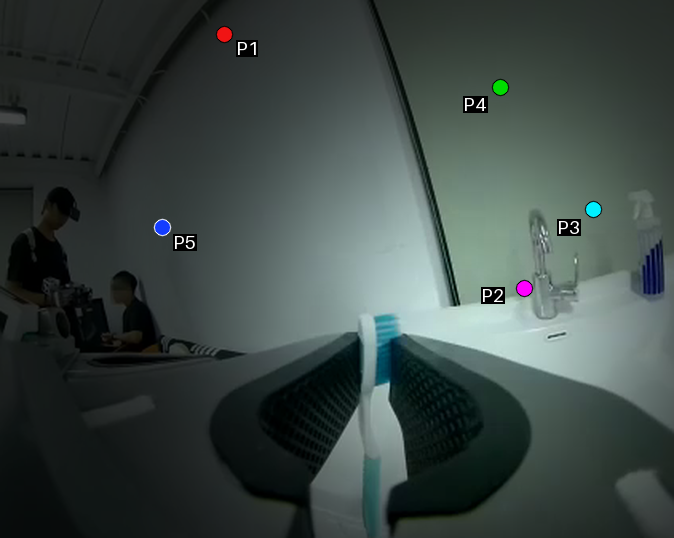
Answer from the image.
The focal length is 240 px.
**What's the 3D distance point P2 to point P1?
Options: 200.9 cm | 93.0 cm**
200.9 cm

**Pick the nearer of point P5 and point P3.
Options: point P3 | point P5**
point P3

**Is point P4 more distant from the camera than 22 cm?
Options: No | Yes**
Yes

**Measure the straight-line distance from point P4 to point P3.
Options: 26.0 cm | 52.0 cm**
52.0 cm

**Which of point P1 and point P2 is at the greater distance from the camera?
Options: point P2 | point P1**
point P1

